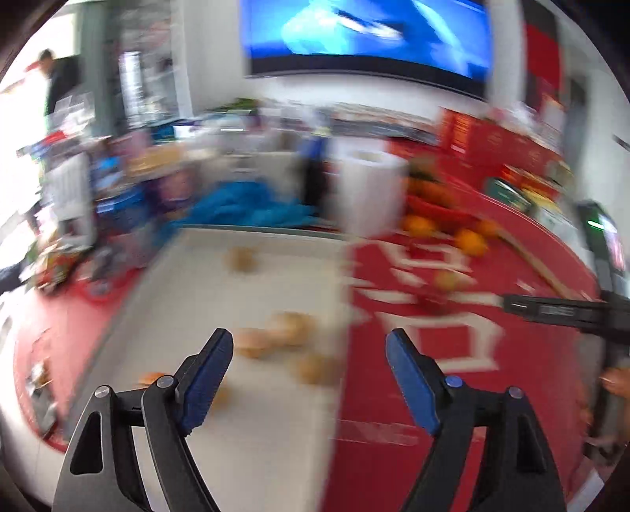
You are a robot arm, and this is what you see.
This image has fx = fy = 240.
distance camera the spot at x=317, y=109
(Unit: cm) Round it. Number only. 145
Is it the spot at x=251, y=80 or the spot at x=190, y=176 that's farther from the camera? spot at x=251, y=80
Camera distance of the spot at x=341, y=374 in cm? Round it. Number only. 18
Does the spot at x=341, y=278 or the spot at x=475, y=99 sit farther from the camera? spot at x=475, y=99
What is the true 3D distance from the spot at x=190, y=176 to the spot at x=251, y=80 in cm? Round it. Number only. 180
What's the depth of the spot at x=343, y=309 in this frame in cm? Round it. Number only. 23
